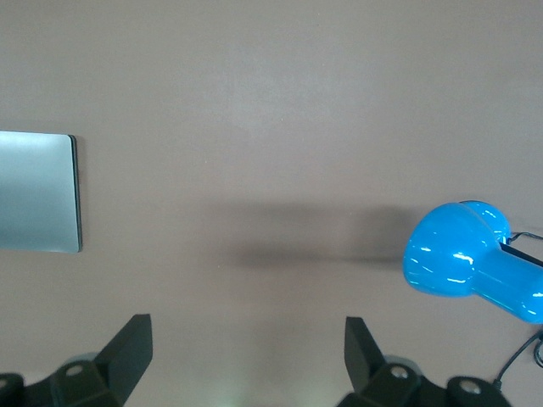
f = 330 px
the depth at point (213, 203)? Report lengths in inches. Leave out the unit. 22.8
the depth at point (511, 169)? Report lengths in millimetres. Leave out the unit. 554
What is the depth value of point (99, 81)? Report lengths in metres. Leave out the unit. 0.544
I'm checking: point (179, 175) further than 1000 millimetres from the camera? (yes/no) No
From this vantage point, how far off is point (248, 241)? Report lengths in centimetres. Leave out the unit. 59.0
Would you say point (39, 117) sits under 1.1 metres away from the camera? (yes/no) Yes
